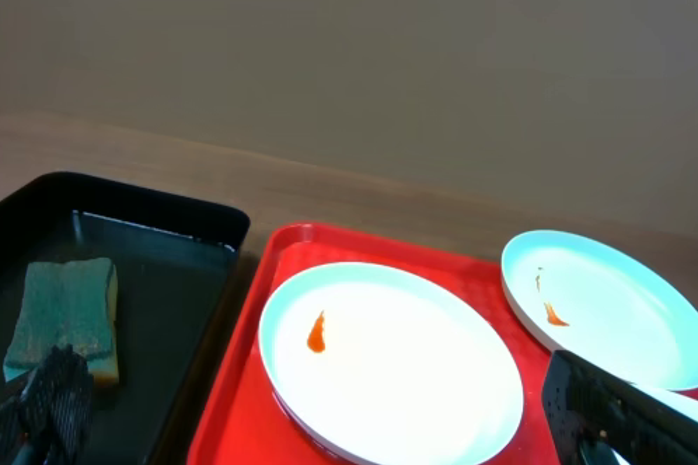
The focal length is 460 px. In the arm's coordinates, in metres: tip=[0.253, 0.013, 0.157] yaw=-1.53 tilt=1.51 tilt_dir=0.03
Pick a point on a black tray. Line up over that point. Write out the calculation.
Black tray: pixel (170, 214)
Spot straight below the gripper: below the image
Gap right in the image ≈ -0.105 m
Gap up in the image ≈ 0.283 m
Image right, in the arm's axes = (cos(yaw), sin(yaw)) = (cos(-1.53), sin(-1.53)) = (0.041, -0.999)
Image up, in the arm's axes = (-sin(yaw), cos(yaw)) = (0.999, 0.041)
Move = gap right × image right + gap up × image up = -0.105 × (0.041, -0.999) + 0.283 × (0.999, 0.041) = (0.278, 0.116) m
Goal = tip + move = (0.253, 0.013) + (0.278, 0.116) = (0.531, 0.129) m
Length of the move = √(0.278² + 0.116²) = 0.301 m
Lined up before moving (within 0.02 m)? 0.301 ≥ 0.02, so no
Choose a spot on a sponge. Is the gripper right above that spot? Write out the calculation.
Sponge: pixel (66, 318)
Spot straight below the gripper: below the image
Gap right in the image ≈ -0.126 m
Gap up in the image ≈ 0.138 m
Image right, in the arm's axes = (cos(yaw), sin(yaw)) = (cos(-1.53), sin(-1.53)) = (0.041, -0.999)
Image up, in the arm's axes = (-sin(yaw), cos(yaw)) = (0.999, 0.041)
Move = gap right × image right + gap up × image up = -0.126 × (0.041, -0.999) + 0.138 × (0.999, 0.041) = (0.133, 0.132) m
Goal = tip + move = (0.253, 0.013) + (0.133, 0.132) = (0.386, 0.145) m
Length of the move = √(0.133² + 0.132²) = 0.187 m
Lined up (within 0.02 m)? 0.187 ≥ 0.02, so no
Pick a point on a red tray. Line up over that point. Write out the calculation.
Red tray: pixel (290, 248)
Spot straight below the gripper: below the image
Gap right in the image ≈ 0.006 m
Gap up in the image ≈ 0.292 m
Image right, in the arm's axes = (cos(yaw), sin(yaw)) = (cos(-1.53), sin(-1.53)) = (0.041, -0.999)
Image up, in the arm's axes = (-sin(yaw), cos(yaw)) = (0.999, 0.041)
Move = gap right × image right + gap up × image up = 0.006 × (0.041, -0.999) + 0.292 × (0.999, 0.041) = (0.292, 0.006) m
Goal = tip + move = (0.253, 0.013) + (0.292, 0.006) = (0.545, 0.019) m
Length of the move = √(0.292² + 0.006²) = 0.292 m
Lined up before moving (within 0.02 m)? 0.292 ≥ 0.02, so no
